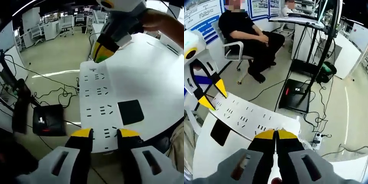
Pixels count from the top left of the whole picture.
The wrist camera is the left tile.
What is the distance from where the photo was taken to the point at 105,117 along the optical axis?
135 mm

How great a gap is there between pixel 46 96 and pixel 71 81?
432 millimetres

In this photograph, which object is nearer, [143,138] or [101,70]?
[143,138]

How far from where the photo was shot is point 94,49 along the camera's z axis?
0.551 ft

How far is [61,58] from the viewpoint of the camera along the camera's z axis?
158.0 cm

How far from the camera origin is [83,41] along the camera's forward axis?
218.7cm

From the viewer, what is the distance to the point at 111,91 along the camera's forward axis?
16.4cm

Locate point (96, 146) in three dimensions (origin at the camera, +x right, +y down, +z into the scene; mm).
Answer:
(3, 87, 108)

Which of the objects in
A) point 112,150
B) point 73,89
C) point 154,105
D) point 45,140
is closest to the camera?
point 112,150

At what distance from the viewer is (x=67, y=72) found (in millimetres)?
1300

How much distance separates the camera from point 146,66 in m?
0.25

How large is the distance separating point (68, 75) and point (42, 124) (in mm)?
836

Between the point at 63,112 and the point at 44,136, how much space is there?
1.317ft

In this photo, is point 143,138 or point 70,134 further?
point 70,134

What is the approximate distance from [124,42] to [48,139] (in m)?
1.07

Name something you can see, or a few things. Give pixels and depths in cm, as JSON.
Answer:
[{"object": "white table", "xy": [159, 80], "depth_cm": 20.8}, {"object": "white power strip", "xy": [97, 100], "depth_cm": 15.5}]

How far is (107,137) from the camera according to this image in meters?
0.12

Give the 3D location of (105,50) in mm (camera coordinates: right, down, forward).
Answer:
(25, -84, 147)
